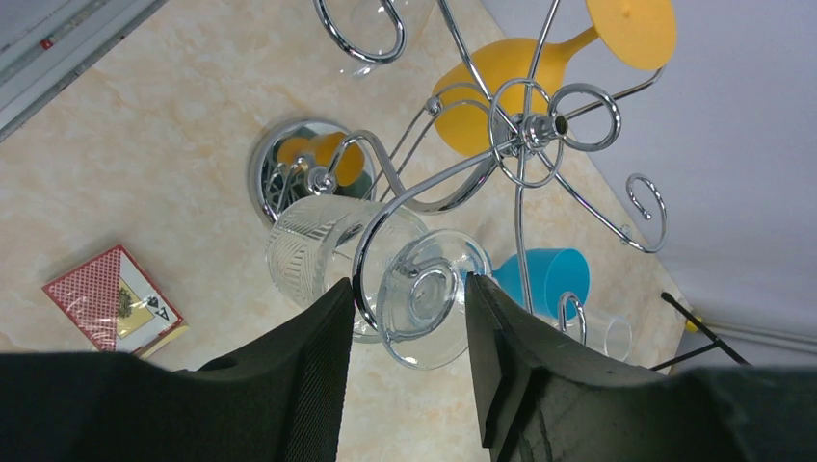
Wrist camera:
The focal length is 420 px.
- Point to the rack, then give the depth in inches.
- (528, 130), 8.1 in
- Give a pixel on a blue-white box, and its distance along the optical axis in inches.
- not in the image
